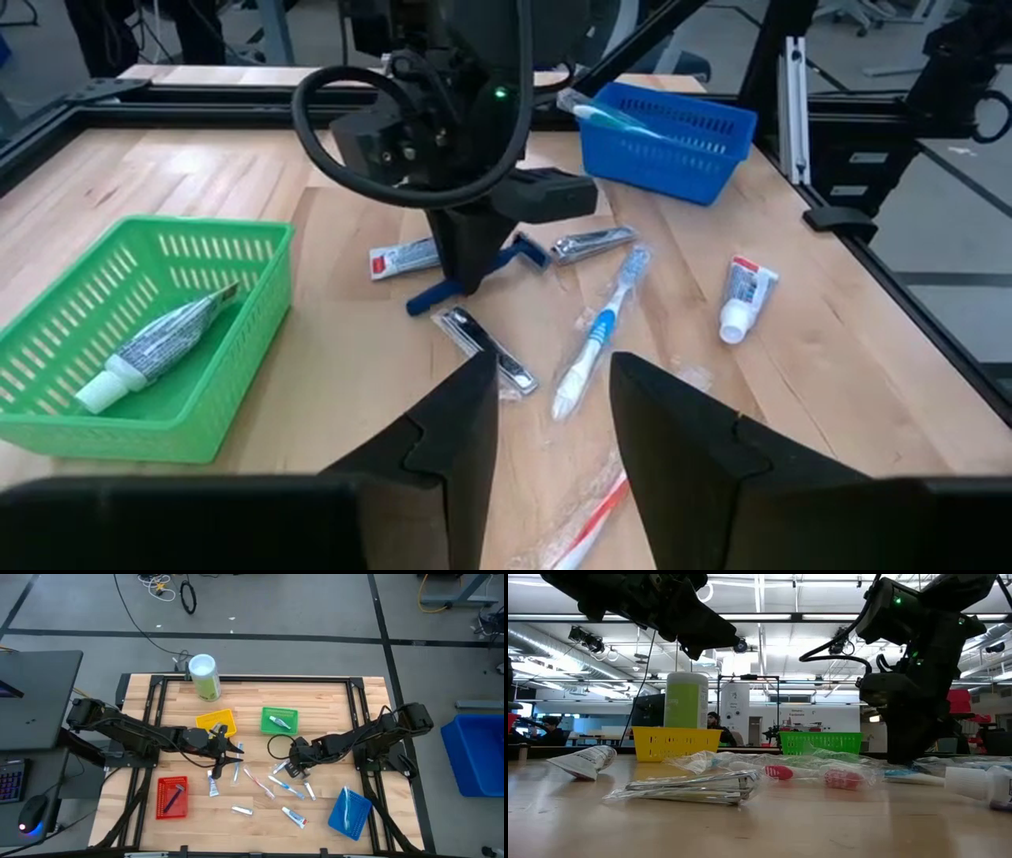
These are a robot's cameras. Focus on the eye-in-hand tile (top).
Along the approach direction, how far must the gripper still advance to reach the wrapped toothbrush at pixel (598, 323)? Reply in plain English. About 21.8 centimeters along the axis.
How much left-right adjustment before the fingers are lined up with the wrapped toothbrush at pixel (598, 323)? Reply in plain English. 4.8 centimeters to the right, more or less.
